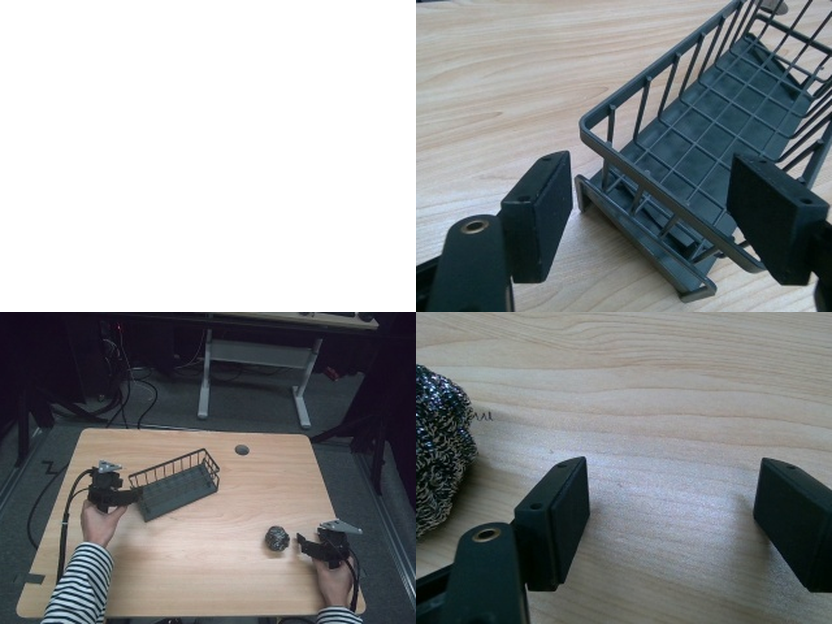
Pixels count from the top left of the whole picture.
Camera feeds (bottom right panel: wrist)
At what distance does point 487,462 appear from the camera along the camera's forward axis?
12.3cm

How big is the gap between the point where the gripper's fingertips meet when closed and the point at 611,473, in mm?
25

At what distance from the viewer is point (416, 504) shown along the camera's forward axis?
8.4 centimetres

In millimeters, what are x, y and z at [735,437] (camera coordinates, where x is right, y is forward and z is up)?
(49, 120, 13)

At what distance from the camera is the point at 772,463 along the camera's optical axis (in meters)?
0.083

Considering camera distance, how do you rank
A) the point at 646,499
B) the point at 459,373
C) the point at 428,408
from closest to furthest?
the point at 428,408, the point at 646,499, the point at 459,373

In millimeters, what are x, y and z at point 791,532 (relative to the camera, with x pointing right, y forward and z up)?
(45, 71, -17)

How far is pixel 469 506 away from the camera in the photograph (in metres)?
0.114

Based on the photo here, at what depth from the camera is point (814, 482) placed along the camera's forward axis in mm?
71

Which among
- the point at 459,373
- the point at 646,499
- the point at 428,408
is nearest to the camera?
the point at 428,408

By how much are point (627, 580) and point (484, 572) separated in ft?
0.177

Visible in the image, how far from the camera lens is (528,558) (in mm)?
68

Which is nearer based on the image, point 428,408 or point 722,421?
point 428,408

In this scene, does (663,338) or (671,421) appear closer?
(671,421)

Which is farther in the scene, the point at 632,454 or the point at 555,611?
the point at 632,454

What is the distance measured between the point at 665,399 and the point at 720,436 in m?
0.032

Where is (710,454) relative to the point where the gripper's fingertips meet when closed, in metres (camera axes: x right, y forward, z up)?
(0.018, 0.006, 0.012)

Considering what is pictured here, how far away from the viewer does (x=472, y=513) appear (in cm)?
11.2

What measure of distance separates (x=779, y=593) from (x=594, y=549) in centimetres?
6.5

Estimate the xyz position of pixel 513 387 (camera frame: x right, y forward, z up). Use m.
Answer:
(-0.053, 0.142, 0.039)

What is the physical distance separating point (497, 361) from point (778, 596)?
164 millimetres

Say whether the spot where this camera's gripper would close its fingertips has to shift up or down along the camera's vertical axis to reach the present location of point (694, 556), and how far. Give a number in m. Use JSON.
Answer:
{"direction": "down", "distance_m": 0.025}

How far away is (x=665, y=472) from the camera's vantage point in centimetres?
11.5

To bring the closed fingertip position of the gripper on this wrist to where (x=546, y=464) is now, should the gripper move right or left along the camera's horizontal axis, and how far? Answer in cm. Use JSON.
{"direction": "left", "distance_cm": 5.1}

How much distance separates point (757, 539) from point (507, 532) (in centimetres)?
8.3

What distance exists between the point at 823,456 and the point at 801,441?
0.43 inches

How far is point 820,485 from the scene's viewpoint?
6.9 cm
